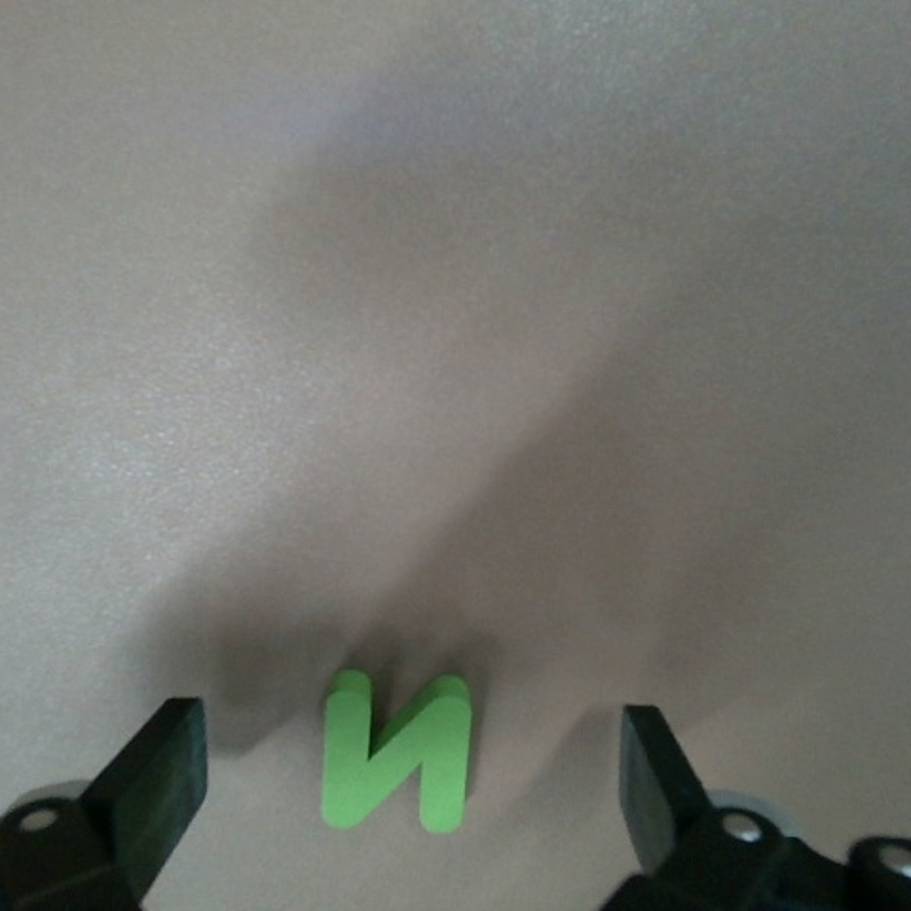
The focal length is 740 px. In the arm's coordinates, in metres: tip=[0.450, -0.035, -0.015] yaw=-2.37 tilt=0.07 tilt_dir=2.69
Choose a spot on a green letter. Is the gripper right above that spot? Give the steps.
Green letter: pixel (426, 735)
Spot straight below the gripper: (413, 741)
Error right in the image ≈ 0.003 m
Error up in the image ≈ 0.009 m
Image right, in the arm's axes = (cos(yaw), sin(yaw)) = (cos(-2.37), sin(-2.37)) = (-0.717, -0.697)
Image up, in the arm's axes = (-sin(yaw), cos(yaw)) = (0.697, -0.717)
Move = error right · image right + error up · image up = 0.003 · (-0.717, -0.697) + 0.009 · (0.697, -0.717) = (0.004, -0.009) m
Goal = tip + move = (0.450, -0.035) + (0.004, -0.009) = (0.454, -0.044) m
Length of the move = √(0.004² + (-0.009)²) = 0.010 m
Lined up (within 0.02 m)? 0.010 < 0.02, so yes
